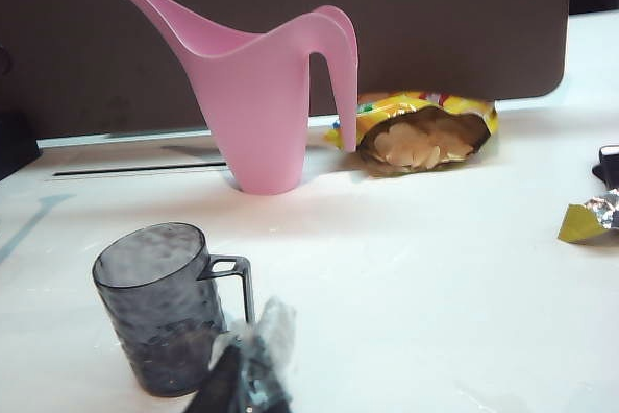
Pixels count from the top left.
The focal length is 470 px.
What lateral offset do the fingertips have to make up to be aligned with the cup near x=173, y=319? Use cm. Digits only. Count right as positive.
Answer: -7.1
how much further does the gripper need to advance to be level with the cup near x=173, y=319
Use cm. Digits only.
Answer: 14.7
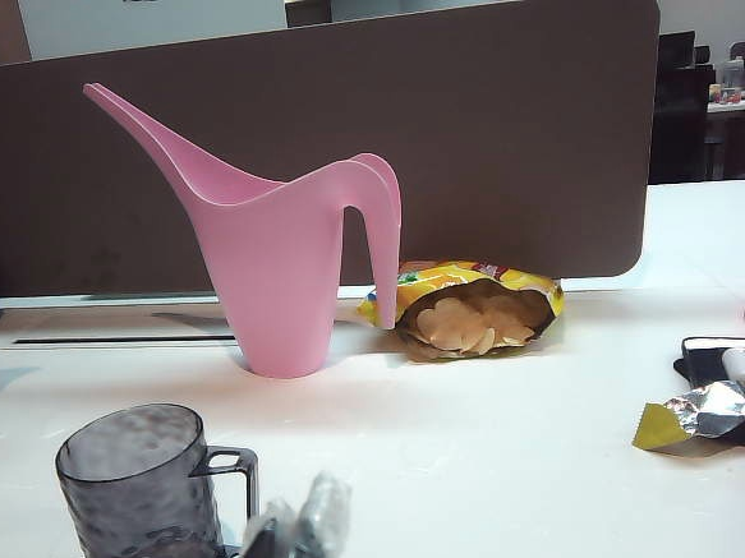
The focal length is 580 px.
What lateral offset do the fingertips have to make up to be aligned with the foil wrapper near x=709, y=411? Use cm. Digits only. Count right as positive.
Answer: 26.1
how much further does the gripper need to advance to be level with the cup near x=122, y=511
Use cm. Digits only.
Answer: 13.0
